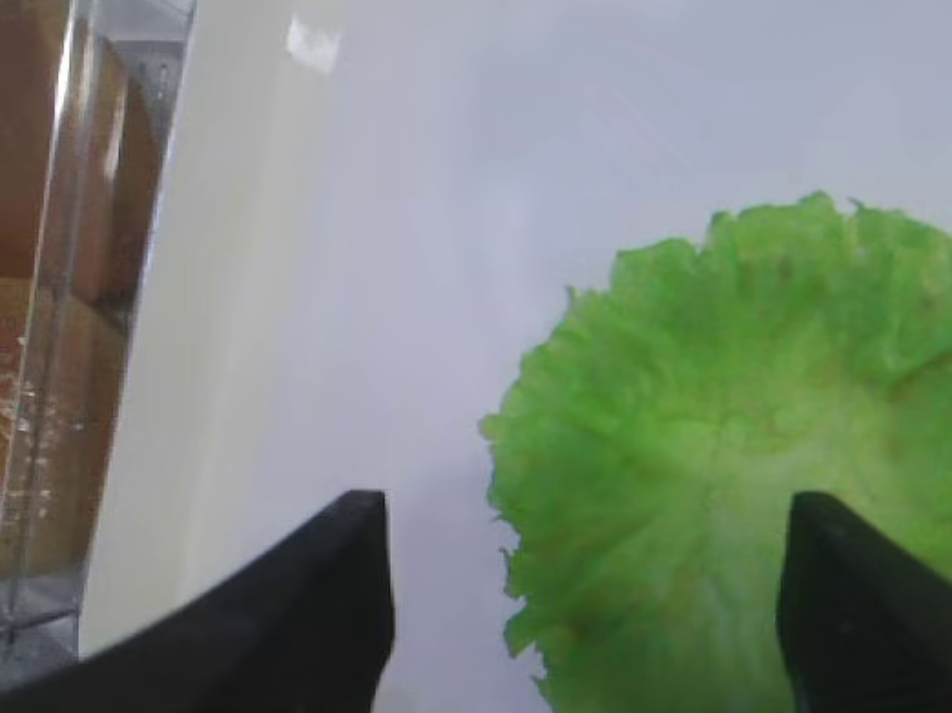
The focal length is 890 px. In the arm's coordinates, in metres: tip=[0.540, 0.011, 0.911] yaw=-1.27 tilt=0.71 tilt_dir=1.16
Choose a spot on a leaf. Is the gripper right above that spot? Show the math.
Leaf: at (785, 403)
Where the gripper would land: (731, 526)
Gap right in the picture ≈ 0.009 m
Gap up in the picture ≈ 0.023 m
Picture right, in the arm's axes = (cos(yaw), sin(yaw)) = (cos(-1.27), sin(-1.27)) = (0.296, -0.955)
Picture up, in the arm's axes = (-sin(yaw), cos(yaw)) = (0.955, 0.296)
Move = gap right × picture right + gap up × picture up = 0.009 × (0.296, -0.955) + 0.023 × (0.955, 0.296) = (0.025, -0.002) m
Target = tip + move = (0.540, 0.011) + (0.025, -0.002) = (0.565, 0.009) m
Length of the move = √(0.025² + (-0.002)²) = 0.025 m
Lined up (within 0.02 m)? 0.025 ≥ 0.02, so no
